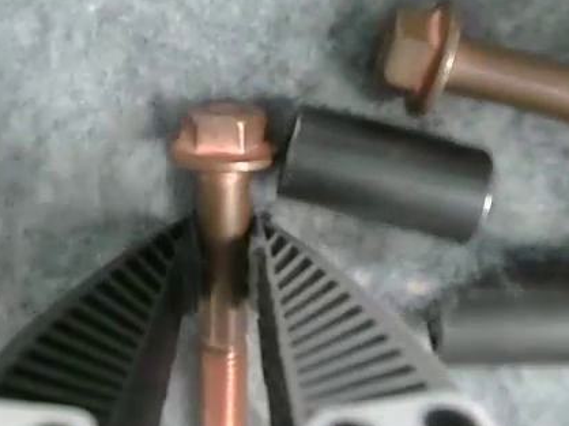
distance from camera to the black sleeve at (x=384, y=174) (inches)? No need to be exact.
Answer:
4 in
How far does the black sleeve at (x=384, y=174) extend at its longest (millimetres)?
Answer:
34 mm
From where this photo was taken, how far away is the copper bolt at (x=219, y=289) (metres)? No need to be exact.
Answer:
0.11 m
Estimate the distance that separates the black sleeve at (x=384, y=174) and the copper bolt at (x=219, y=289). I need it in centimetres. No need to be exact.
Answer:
4 cm
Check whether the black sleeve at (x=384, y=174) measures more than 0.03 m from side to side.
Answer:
No
